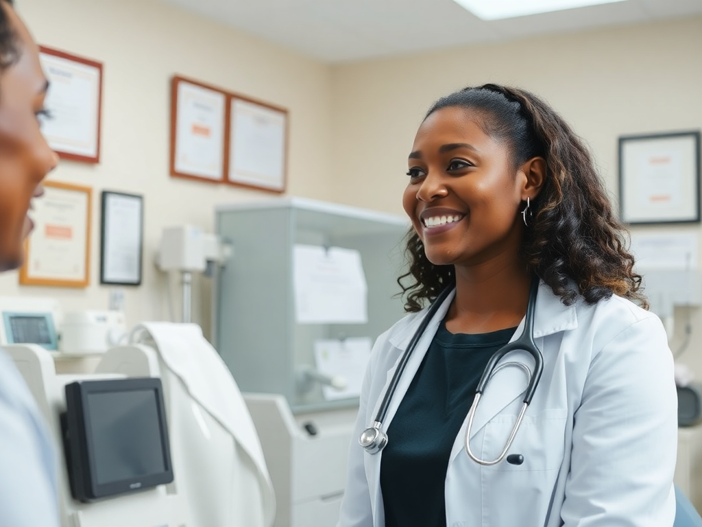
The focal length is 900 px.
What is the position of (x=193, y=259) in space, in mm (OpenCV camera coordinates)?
(-565, -16, 3224)

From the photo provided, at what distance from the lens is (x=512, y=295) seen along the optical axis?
140 cm

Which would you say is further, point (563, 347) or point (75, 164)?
point (75, 164)

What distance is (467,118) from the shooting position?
1366 mm

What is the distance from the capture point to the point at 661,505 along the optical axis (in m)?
1.14

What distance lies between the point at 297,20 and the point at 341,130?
2.75 feet

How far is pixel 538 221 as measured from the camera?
1.35 metres

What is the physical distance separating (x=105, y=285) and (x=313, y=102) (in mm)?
1588

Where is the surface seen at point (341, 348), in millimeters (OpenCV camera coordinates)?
(-37, 340, 3588)

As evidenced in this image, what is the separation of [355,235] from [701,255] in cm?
139

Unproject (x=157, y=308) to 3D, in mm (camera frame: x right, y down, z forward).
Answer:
(-715, 166, 3316)

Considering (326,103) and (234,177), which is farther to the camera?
(326,103)

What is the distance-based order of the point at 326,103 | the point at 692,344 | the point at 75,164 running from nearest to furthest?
1. the point at 75,164
2. the point at 692,344
3. the point at 326,103

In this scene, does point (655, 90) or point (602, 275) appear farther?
point (655, 90)

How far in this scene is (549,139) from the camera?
1.38 meters

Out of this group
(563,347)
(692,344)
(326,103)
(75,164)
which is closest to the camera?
(563,347)

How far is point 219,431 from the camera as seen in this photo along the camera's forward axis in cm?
208

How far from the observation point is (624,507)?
111 cm

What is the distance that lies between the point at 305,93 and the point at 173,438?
8.22 ft

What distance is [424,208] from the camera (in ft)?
4.51

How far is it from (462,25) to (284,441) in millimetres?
1875

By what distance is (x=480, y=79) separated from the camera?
4029mm

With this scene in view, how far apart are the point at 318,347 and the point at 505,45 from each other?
5.28ft
